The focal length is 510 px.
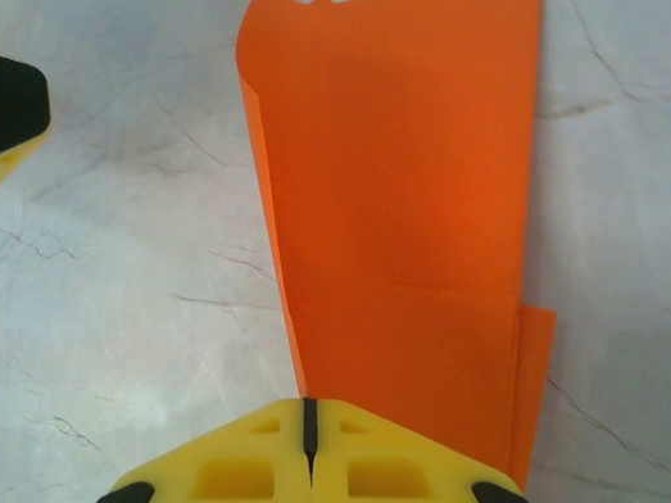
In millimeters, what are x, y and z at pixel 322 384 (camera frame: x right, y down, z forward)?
(-4, 37, 140)

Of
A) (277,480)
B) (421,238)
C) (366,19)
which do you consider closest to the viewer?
(277,480)

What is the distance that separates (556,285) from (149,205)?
0.487ft

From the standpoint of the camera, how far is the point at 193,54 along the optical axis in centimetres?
20.3

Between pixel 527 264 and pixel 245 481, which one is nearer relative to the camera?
pixel 245 481

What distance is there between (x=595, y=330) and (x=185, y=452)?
89mm

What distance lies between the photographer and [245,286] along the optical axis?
0.532 feet

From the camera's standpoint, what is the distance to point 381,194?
0.465 feet

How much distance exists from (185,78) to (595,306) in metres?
0.169

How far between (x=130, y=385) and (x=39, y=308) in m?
0.074

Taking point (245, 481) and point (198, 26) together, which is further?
point (198, 26)

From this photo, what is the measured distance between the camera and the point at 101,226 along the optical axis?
0.208 metres

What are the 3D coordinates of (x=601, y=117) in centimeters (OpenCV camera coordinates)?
(6.2, -3.2, 12.1)

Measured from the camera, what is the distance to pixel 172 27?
8.43 inches

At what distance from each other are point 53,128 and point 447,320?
0.738 ft

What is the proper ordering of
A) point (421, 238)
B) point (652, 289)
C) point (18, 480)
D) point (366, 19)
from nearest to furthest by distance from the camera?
point (652, 289) < point (421, 238) < point (366, 19) < point (18, 480)

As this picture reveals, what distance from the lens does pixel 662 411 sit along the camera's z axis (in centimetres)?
10.4

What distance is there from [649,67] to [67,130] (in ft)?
0.783

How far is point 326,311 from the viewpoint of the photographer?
144 mm

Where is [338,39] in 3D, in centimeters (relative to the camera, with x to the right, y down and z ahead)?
(0.1, -6.9, 16.2)

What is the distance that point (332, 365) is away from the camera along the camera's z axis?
0.140m

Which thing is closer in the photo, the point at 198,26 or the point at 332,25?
the point at 332,25

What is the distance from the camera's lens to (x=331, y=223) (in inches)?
5.85
